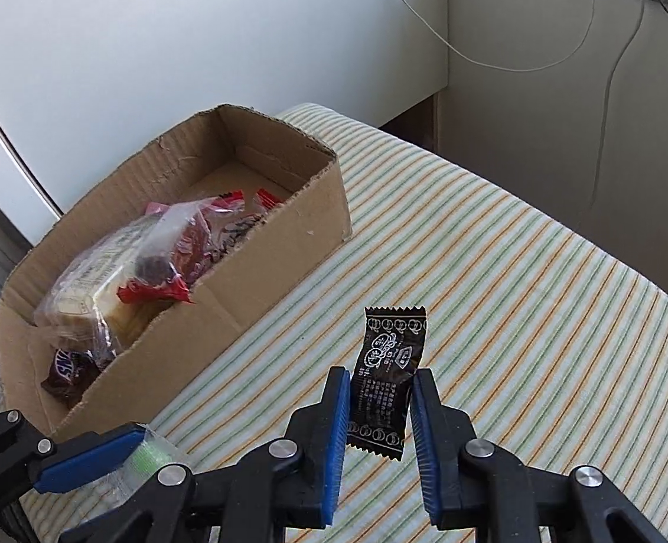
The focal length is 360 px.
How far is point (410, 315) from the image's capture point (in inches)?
4.84

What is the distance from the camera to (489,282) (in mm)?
203

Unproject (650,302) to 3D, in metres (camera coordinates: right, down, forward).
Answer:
(0.203, 0.018, 0.168)

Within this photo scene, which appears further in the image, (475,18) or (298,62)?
(475,18)

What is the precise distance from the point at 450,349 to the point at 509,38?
0.509 metres

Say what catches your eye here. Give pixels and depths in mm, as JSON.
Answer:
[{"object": "cardboard box", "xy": [278, 261], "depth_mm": 201}, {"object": "striped cloth", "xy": [580, 361], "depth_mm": 163}, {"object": "black printed candy packet", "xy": [387, 381], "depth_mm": 107}]

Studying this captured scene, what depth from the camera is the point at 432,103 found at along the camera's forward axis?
2.096 ft

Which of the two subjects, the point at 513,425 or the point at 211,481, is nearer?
the point at 211,481

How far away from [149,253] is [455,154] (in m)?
0.672

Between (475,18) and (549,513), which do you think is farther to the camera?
(475,18)

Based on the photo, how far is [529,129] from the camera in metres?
0.511

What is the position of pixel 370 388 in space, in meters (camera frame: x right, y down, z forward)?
(0.011, 0.036, 0.109)

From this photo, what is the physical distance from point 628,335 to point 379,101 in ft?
1.559

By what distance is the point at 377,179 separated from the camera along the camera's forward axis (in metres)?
0.274

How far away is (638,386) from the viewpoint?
0.472 feet

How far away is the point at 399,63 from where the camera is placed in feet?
1.610

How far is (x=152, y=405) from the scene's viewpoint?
7.20 inches

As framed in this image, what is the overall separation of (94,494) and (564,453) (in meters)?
0.278
